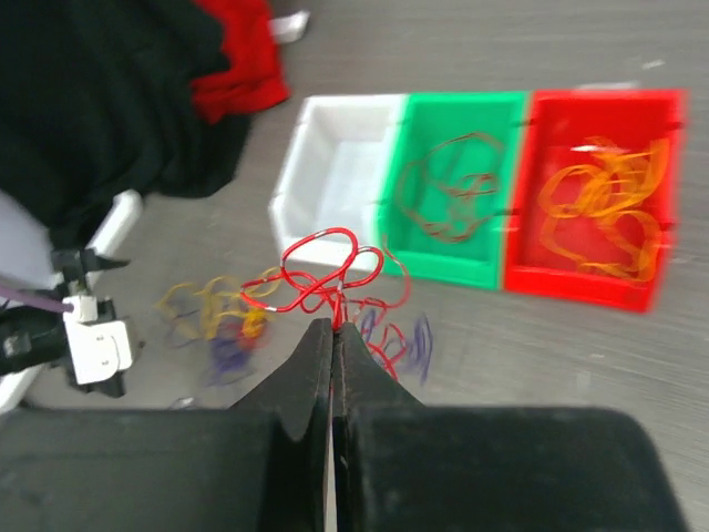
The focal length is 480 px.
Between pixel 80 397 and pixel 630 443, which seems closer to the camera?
pixel 630 443

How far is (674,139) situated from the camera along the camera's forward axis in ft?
1.271

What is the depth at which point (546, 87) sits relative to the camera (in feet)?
1.735

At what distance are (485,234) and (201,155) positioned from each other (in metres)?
0.381

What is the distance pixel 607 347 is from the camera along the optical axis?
0.426 metres

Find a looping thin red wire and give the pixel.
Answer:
(320, 272)

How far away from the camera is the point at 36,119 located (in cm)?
59.2

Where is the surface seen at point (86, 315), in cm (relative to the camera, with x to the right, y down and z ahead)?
(-21.3, 3.9, 37.3)

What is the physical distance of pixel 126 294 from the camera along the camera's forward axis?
2.177 feet

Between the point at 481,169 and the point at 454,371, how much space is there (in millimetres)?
217

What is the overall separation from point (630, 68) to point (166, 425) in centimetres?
59.4

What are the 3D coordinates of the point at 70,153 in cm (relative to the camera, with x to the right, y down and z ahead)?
(-39.9, -15.8, 65.8)

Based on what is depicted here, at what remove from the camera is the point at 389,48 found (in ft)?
2.066

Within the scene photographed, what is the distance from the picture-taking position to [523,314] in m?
0.462

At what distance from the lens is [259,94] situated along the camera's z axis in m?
0.664

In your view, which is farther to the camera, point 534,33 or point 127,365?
point 534,33

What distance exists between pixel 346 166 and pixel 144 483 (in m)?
0.576

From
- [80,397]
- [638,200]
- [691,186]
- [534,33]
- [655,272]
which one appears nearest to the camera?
[655,272]
